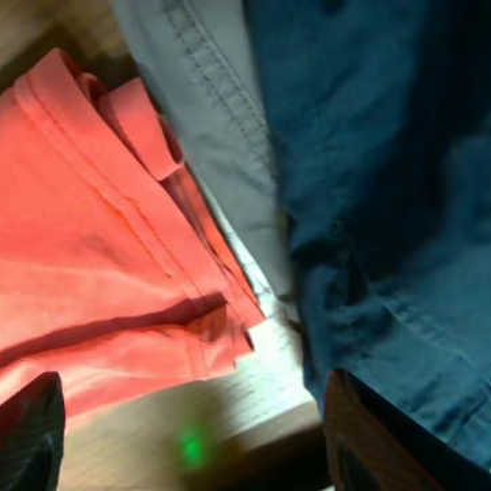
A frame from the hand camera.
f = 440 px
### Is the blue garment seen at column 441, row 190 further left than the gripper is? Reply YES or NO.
NO.

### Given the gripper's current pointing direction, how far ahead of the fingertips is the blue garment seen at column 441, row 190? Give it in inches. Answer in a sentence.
Counting only the direction the gripper points, the blue garment seen at column 441, row 190 is ahead of the jaw tips by 2.5in.

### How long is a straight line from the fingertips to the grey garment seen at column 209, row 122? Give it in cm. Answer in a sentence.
The gap from the gripper tips to the grey garment seen at column 209, row 122 is around 9.9cm.

